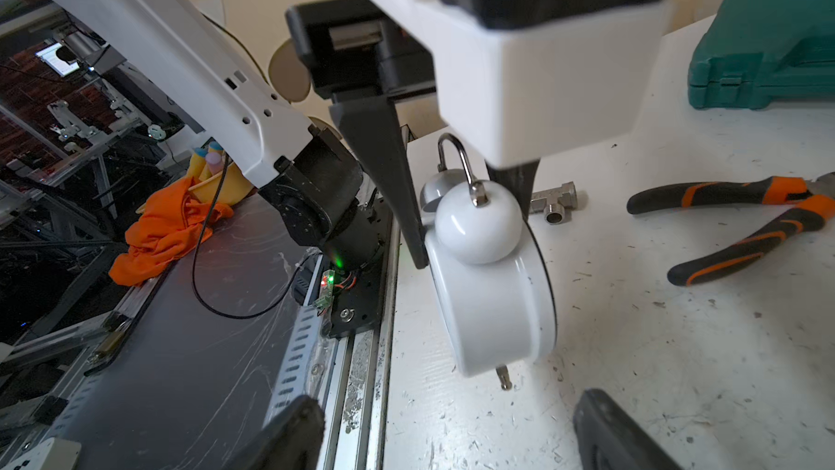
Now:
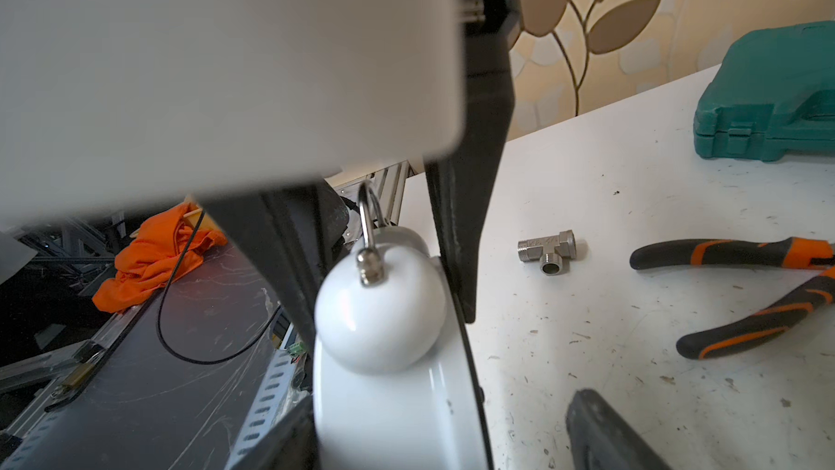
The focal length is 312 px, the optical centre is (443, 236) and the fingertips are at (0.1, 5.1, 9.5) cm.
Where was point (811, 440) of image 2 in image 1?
[777, 341]
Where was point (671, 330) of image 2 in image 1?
[662, 263]
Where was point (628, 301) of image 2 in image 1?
[625, 242]
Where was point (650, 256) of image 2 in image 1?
[645, 201]
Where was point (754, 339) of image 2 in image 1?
[733, 265]
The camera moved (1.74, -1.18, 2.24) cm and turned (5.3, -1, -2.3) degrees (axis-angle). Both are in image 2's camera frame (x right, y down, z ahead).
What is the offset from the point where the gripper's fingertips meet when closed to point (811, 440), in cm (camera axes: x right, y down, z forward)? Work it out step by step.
In image 1: (777, 341)
Lens distortion: small, but non-square pixels can throw off triangulation
Depth by eye ≈ 16.1 cm
Right of the camera ≈ 19.1 cm
Down from the camera ≈ 9.9 cm
Offset = (right, down, depth) − fingertips = (19.1, 9.9, 16.1) − (0.1, 5.1, 9.5) = (19.0, 4.8, 6.6) cm
Between the fingers? no
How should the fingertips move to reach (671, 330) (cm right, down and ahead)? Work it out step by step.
In image 1: (662, 263)
Lens distortion: small, but non-square pixels can throw off triangulation
Depth by eye ≈ 22.2 cm
Right of the camera ≈ 16.2 cm
Down from the camera ≈ 6.3 cm
Offset = (right, down, depth) − fingertips = (16.2, 6.3, 22.2) − (0.1, 5.1, 9.5) = (16.1, 1.2, 12.7) cm
Between the fingers? no
